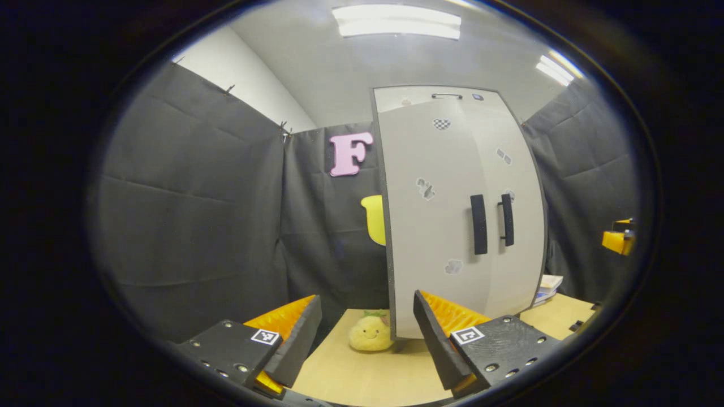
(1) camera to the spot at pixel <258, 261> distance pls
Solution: 36.1 in
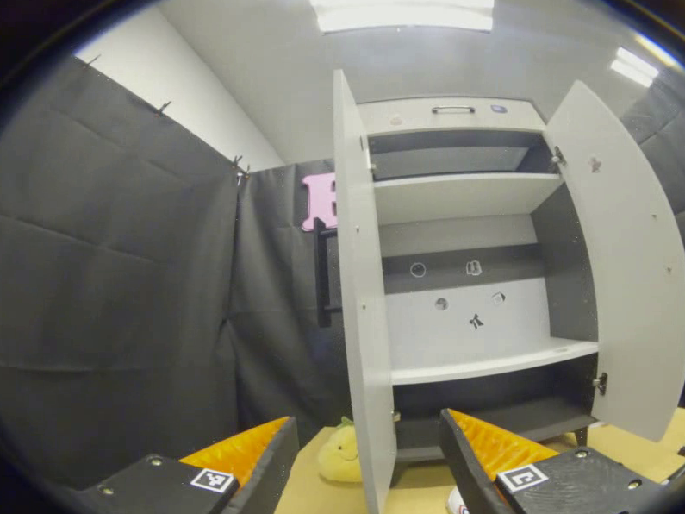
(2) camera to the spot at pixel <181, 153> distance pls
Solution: 44.5 in
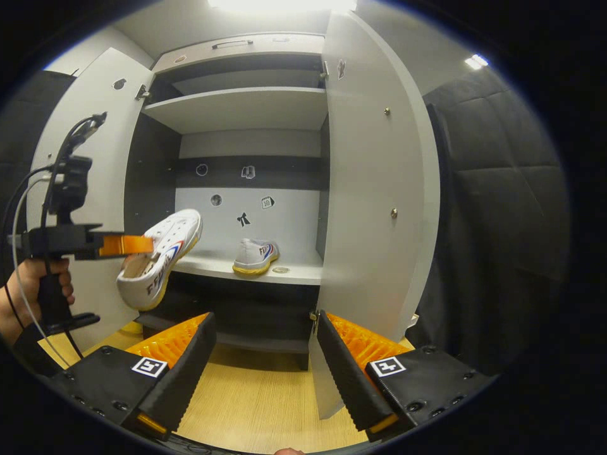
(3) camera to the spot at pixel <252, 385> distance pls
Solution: 12.8 in
